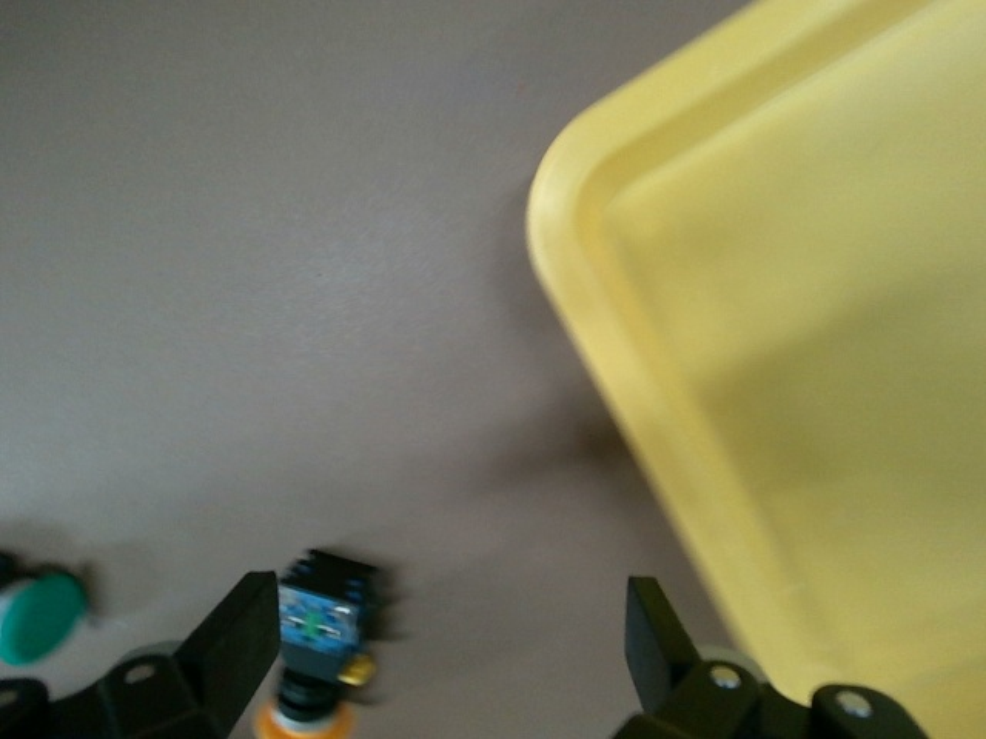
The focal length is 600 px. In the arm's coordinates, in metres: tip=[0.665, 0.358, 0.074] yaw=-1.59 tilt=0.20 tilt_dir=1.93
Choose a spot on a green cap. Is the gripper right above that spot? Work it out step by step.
Green cap: at (42, 611)
Going straight down, the gripper lands at: (502, 488)
Error right in the image ≈ -0.204 m
Error up in the image ≈ -0.062 m
Image right, in the arm's axes = (cos(yaw), sin(yaw)) = (cos(-1.59), sin(-1.59)) = (-0.019, -1.000)
Image up, in the arm's axes = (-sin(yaw), cos(yaw)) = (1.000, -0.019)
Move = error right × image right + error up × image up = -0.204 × (-0.019, -1.000) + (-0.062) × (1.000, -0.019) = (-0.058, 0.205) m
New position = tip + move = (0.665, 0.358) + (-0.058, 0.205) = (0.607, 0.563) m
Length of the move = √((-0.058)² + 0.205²) = 0.213 m
Lined up (within 0.02 m)? 0.213 ≥ 0.02, so no
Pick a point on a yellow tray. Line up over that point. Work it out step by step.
Yellow tray: at (758, 224)
Going straight down, the gripper lands at: (502, 488)
Error right in the image ≈ 0.089 m
Error up in the image ≈ 0.100 m
Image right, in the arm's axes = (cos(yaw), sin(yaw)) = (cos(-1.59), sin(-1.59)) = (-0.019, -1.000)
Image up, in the arm's axes = (-sin(yaw), cos(yaw)) = (1.000, -0.019)
Move = error right × image right + error up × image up = 0.089 × (-0.019, -1.000) + 0.100 × (1.000, -0.019) = (0.098, -0.091) m
New position = tip + move = (0.665, 0.358) + (0.098, -0.091) = (0.763, 0.267) m
Length of the move = √(0.098² + (-0.091)²) = 0.134 m
Lined up before moving (within 0.02 m)? 0.134 ≥ 0.02, so no
